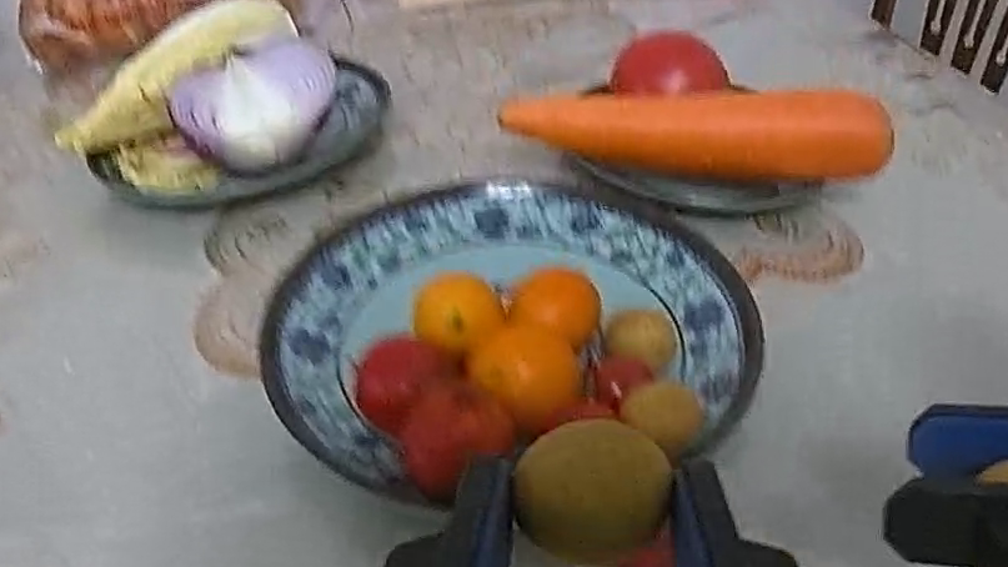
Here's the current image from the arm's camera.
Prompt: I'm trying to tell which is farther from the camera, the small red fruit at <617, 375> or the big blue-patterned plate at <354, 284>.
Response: the big blue-patterned plate

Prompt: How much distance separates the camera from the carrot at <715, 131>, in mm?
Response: 337 millimeters

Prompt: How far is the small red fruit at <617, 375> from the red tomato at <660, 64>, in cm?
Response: 20.3 centimeters

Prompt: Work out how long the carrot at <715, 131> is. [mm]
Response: 169 millimeters

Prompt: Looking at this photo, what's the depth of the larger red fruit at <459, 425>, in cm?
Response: 19.6 centimeters

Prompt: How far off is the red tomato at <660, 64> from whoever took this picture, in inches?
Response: 14.9 inches

